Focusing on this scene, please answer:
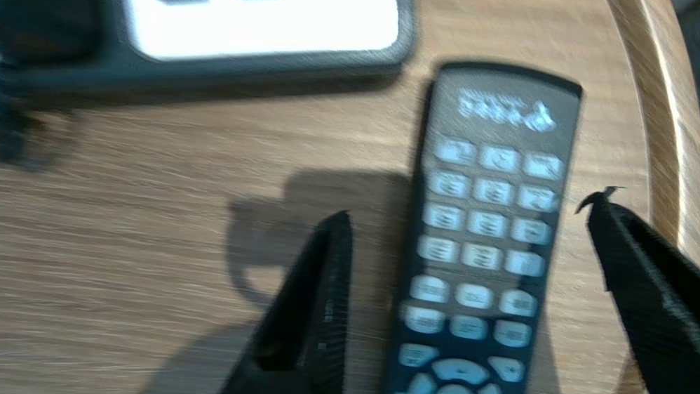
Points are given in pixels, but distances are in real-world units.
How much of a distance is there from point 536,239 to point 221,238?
109 mm

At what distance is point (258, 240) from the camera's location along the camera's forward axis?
164mm

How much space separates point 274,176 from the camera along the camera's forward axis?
0.538 feet

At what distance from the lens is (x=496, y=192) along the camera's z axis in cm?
14.4

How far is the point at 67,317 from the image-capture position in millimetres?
164

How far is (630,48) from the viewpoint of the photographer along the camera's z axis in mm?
156

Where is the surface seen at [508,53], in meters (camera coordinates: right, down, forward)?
(0.057, -0.051, 0.158)

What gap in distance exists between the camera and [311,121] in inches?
6.45

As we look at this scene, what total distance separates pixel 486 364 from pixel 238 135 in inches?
4.62

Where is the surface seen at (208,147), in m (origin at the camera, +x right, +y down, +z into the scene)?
(-0.050, -0.017, 0.165)

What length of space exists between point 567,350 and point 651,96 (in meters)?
0.099

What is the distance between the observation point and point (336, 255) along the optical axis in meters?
0.094

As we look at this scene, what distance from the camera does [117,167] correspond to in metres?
0.166

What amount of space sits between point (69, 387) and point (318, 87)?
0.454 ft

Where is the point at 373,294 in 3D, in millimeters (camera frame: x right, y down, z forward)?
(9, 36, 164)

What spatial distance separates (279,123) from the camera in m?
0.164

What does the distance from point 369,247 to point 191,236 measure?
0.063m

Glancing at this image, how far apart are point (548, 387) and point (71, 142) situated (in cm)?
19.7
